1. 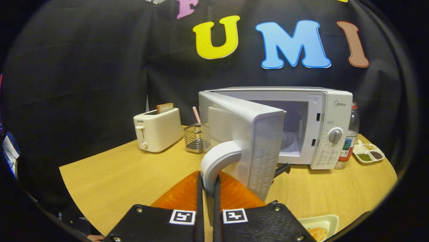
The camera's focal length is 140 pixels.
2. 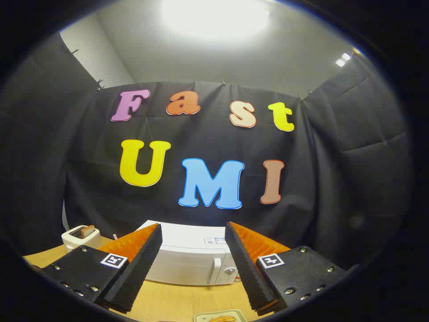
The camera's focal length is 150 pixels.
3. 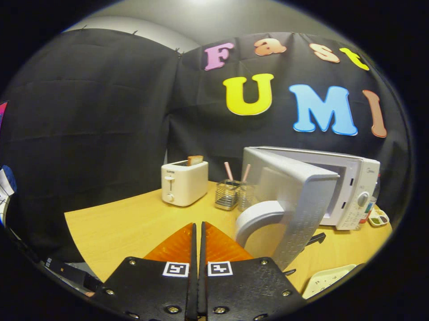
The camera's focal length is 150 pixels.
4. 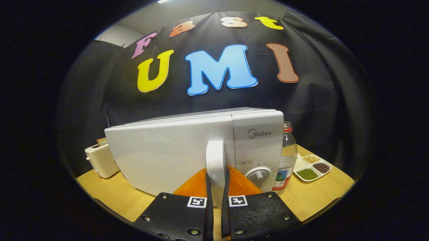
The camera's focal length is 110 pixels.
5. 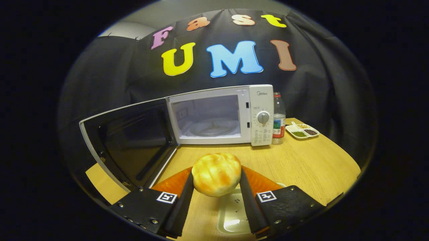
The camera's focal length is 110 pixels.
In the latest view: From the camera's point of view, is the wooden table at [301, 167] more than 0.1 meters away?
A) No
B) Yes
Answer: B
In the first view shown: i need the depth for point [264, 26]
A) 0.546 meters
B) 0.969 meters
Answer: A
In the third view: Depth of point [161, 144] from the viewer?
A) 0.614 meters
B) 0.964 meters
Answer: B
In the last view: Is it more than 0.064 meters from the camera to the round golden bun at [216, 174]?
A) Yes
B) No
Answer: A
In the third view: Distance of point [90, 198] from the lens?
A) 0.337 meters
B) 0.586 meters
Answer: B
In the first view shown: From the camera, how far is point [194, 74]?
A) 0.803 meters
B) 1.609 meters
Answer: A
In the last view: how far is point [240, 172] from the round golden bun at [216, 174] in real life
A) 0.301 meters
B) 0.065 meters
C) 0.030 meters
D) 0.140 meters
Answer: C
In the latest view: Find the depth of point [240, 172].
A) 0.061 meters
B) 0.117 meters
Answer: B
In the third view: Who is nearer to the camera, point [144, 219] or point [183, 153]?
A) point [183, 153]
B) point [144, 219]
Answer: B
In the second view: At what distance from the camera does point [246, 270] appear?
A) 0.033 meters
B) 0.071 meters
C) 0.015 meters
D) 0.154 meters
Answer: B
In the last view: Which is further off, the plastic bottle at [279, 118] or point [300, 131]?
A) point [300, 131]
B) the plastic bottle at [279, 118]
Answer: A
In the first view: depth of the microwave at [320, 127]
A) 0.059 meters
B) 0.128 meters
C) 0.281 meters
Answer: C
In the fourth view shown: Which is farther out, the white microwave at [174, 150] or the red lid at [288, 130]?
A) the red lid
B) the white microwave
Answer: A
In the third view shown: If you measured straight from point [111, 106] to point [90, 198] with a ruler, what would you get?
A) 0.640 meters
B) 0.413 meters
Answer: A
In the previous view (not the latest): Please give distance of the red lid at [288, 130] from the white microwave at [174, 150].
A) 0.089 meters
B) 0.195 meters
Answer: B
